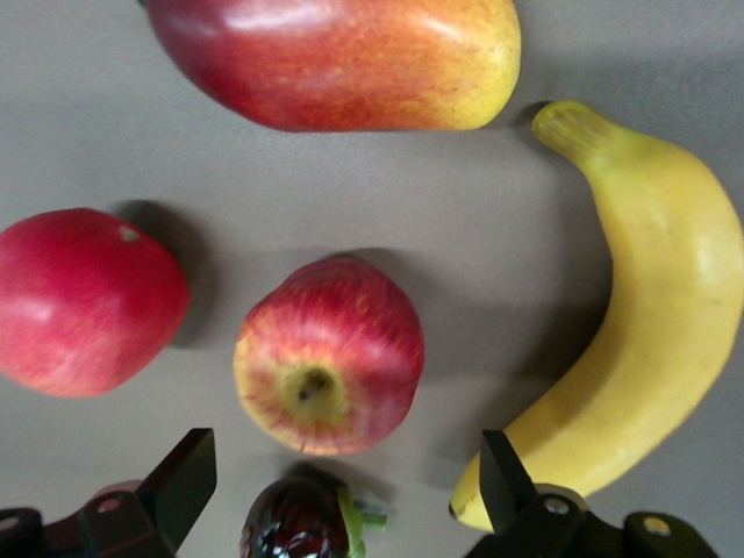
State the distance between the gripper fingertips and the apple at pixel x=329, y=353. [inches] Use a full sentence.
Measured from the fingertips, the apple at pixel x=329, y=353 is 1.6in away.
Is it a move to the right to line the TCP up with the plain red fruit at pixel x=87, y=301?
No.
